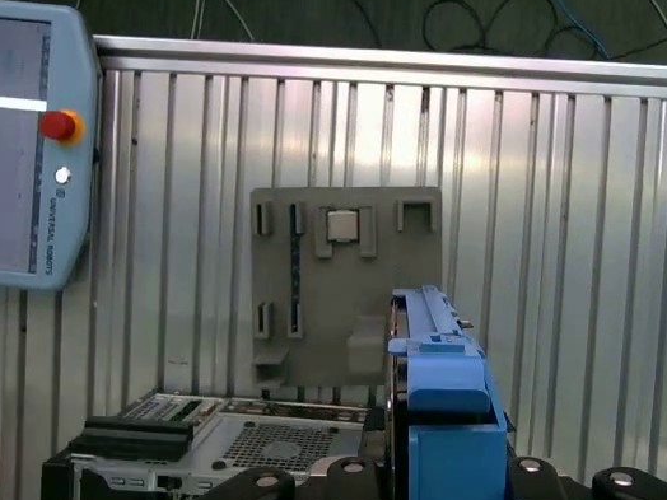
**Would it be accurate to say the disk is farther from the camera than the teach pendant? Format: JSON**
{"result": "no"}

**If the teach pendant is towed to the left on screen, is it being pulled toward the small silver chip at x=343, y=225? Format: JSON**
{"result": "no"}

**With y measured upward from the image's bottom edge, is the y of the disk greater than the y of the teach pendant? Format: JSON**
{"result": "no"}

**Pushing the disk in a straight line until it touches the teach pendant: which way does the disk travel in the camera's view, right or left? Format: JSON**
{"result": "left"}

**When the disk is dragged toward the photo's centre, which side of it leads, right or left? Format: JSON**
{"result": "left"}

